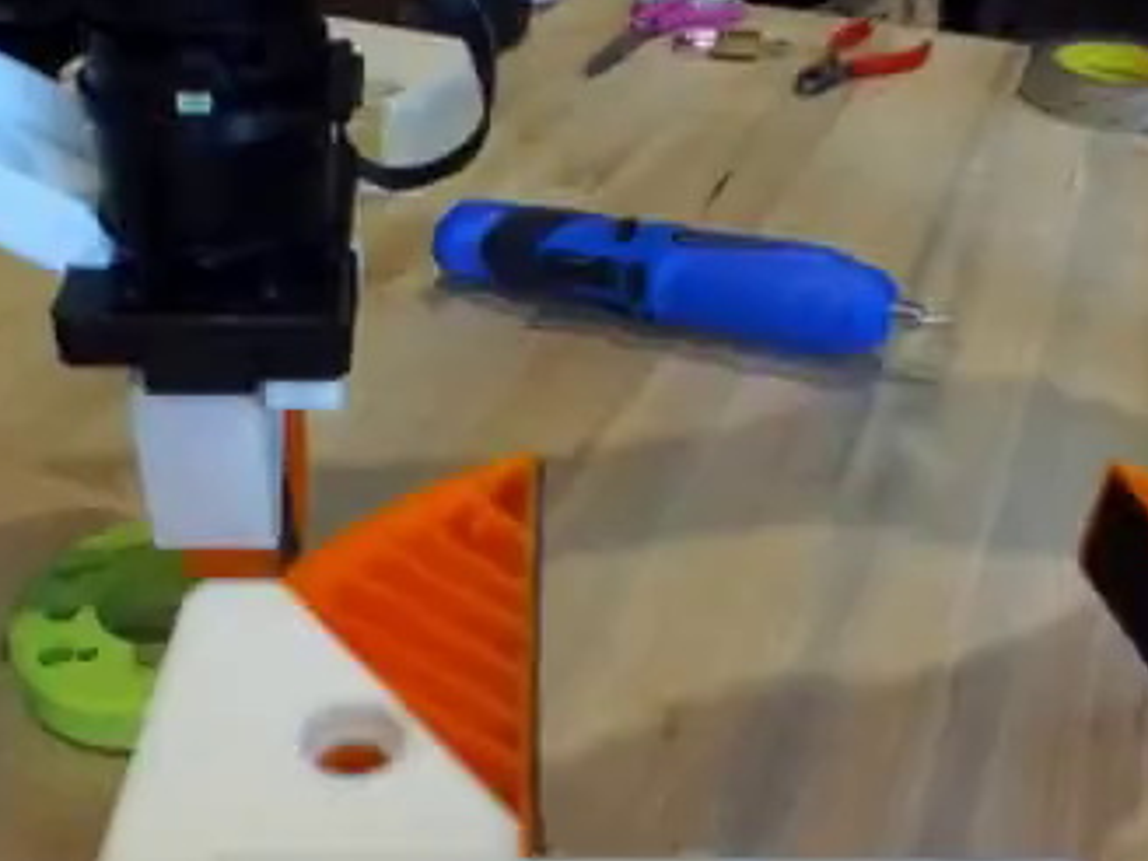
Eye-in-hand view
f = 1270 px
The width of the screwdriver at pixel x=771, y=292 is 1.7 inches.
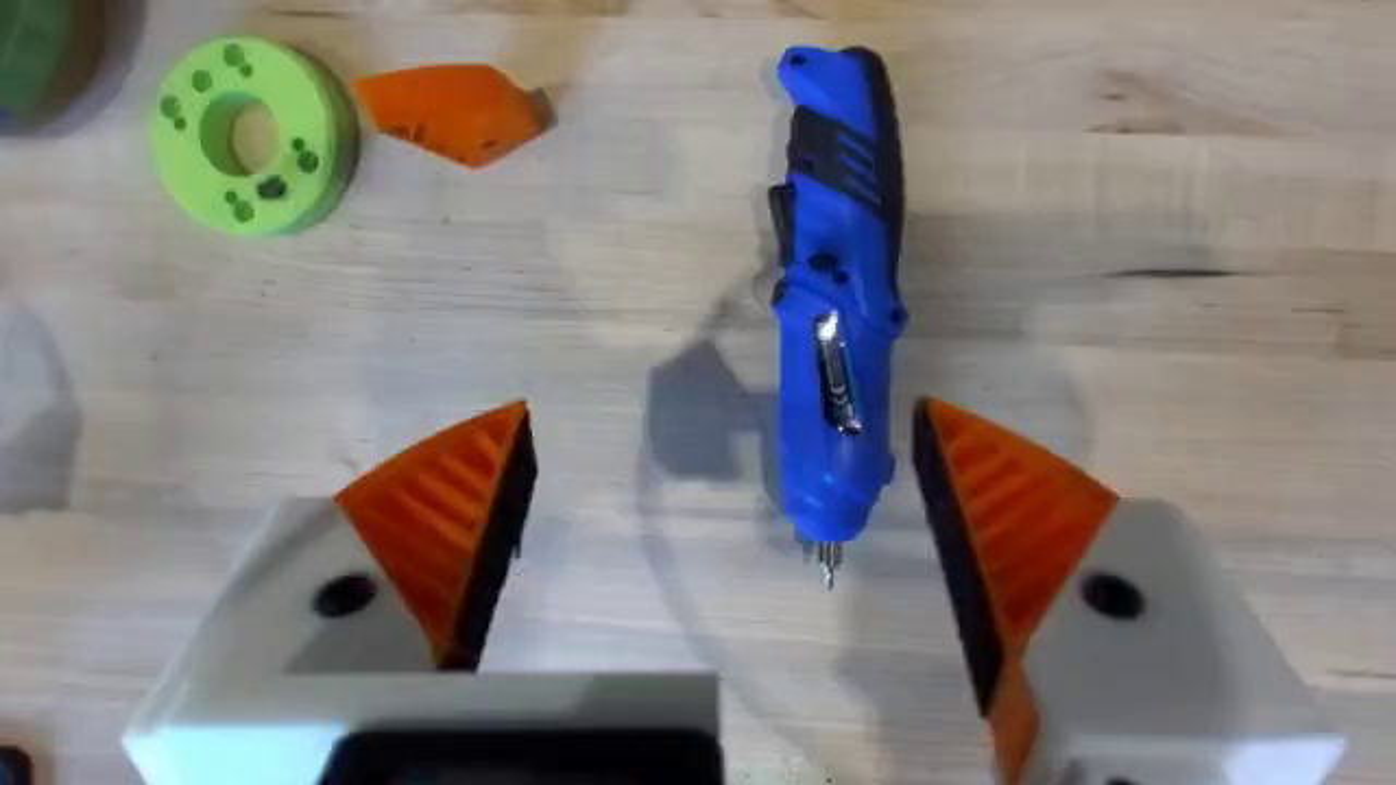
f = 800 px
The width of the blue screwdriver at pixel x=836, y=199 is 2.1 inches.
